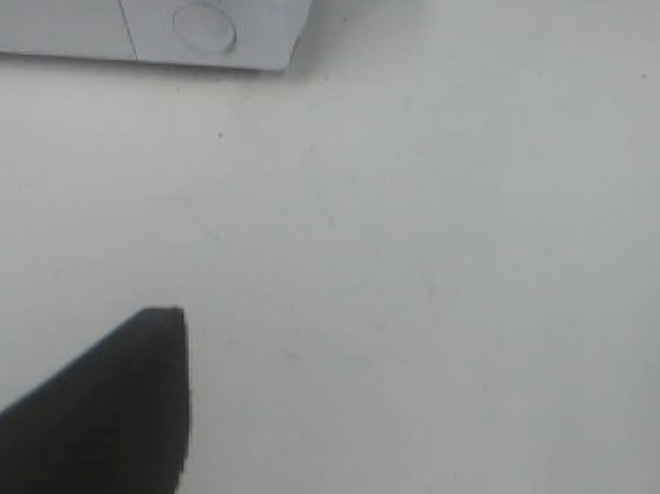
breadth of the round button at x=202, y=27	1.4 inches.
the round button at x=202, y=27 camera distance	20.4 inches.
